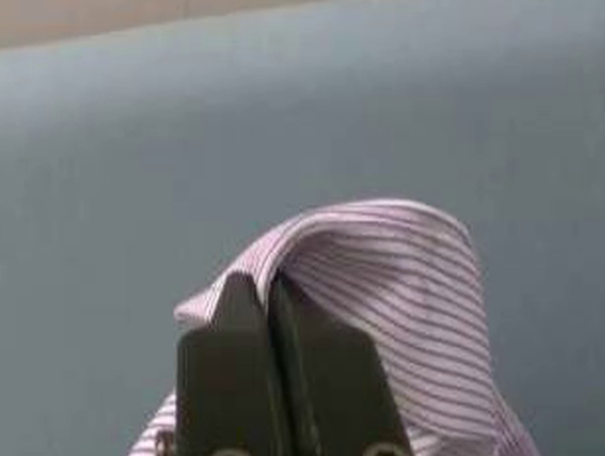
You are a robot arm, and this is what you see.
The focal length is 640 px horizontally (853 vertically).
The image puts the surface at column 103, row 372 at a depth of 22 inches.
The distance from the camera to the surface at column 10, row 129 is 20 inches.
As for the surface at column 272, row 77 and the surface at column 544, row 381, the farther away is the surface at column 544, row 381.
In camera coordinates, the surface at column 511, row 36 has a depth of 23 inches.
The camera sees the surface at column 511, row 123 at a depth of 23 inches.
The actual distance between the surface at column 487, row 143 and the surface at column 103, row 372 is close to 15 inches.
